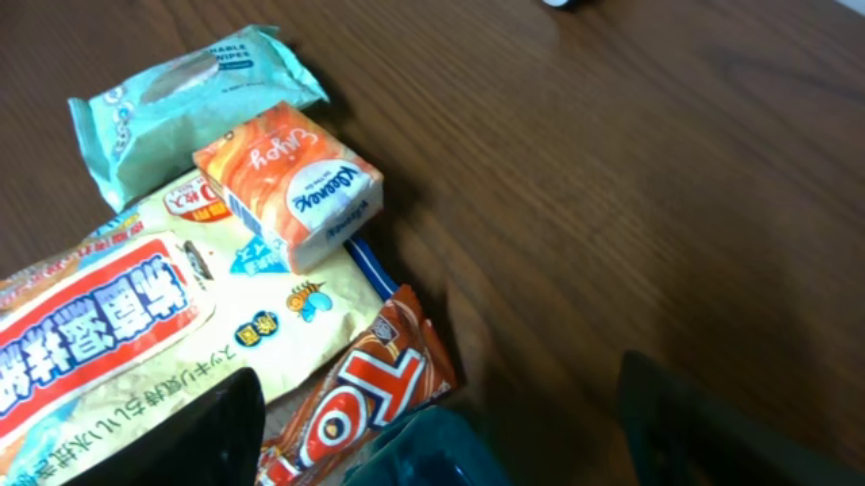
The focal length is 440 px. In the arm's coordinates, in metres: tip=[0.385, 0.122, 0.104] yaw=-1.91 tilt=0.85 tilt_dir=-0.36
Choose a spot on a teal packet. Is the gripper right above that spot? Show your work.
Teal packet: pixel (157, 116)
Going straight down, the gripper lands at: (421, 419)
Error right in the picture ≈ -0.131 m
Error up in the picture ≈ 0.134 m
Picture right, in the arm's axes = (cos(yaw), sin(yaw)) = (cos(-1.91), sin(-1.91)) = (-0.333, -0.943)
Picture up, in the arm's axes = (-sin(yaw), cos(yaw)) = (0.943, -0.333)
Move = error right × picture right + error up × picture up = -0.131 × (-0.333, -0.943) + 0.134 × (0.943, -0.333) = (0.170, 0.079) m
Goal = tip + move = (0.385, 0.122) + (0.170, 0.079) = (0.555, 0.201) m
Distance to move = √(0.170² + 0.079²) = 0.187 m
Lined up (within 0.02 m)? 0.187 ≥ 0.02, so no
